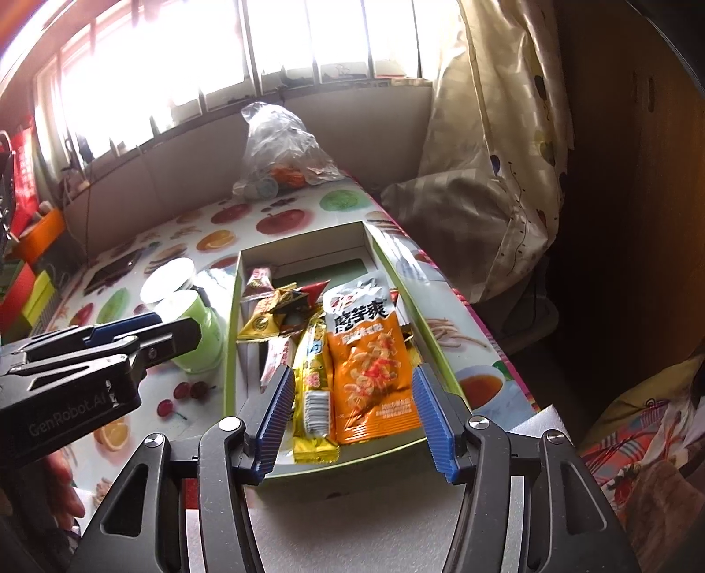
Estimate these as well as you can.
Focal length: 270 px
> Of the point at column 502, row 306 and the point at column 383, row 295, which is a longer way from the camera?
The point at column 502, row 306 is farther.
> Does the point at column 516, row 398 or the point at column 567, row 364 sit farther from the camera?
It would be the point at column 567, row 364.
> The point at column 249, row 168 is how far from the camera?
Maybe 471 mm.
> Guess how far the point at column 157, row 356 is from the lens.
The point at column 157, row 356 sits about 102 mm away.
> Give the 3D distance separating the point at column 138, row 188 and the point at column 157, row 356.
About 679 mm, straight-line.
> How long would a straight line from the point at column 249, row 168 to the point at column 502, row 306 be?
Roughly 631 mm in a straight line.
> How far from the camera would you say the point at column 138, row 188 is?
About 494 mm.
> What distance is there between the point at column 516, row 398 and the point at column 567, row 364?
The distance is about 691 mm.
